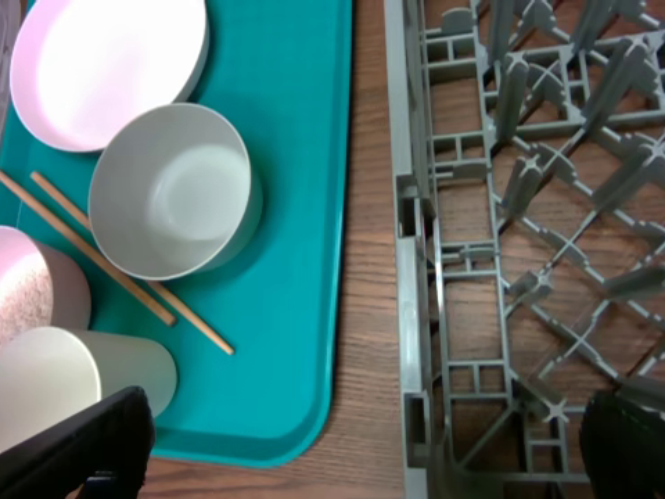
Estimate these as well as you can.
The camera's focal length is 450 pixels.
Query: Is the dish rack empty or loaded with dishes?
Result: Empty
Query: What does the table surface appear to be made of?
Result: The table surface appears to be made of wood or a wood-look laminate.
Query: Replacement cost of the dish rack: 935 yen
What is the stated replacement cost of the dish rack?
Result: 935 yen
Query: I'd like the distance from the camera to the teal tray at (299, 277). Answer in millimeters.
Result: 313 millimeters
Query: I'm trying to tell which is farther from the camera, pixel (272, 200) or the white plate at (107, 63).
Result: The white plate at (107, 63)
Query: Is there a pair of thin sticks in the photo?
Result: Yes, there is.
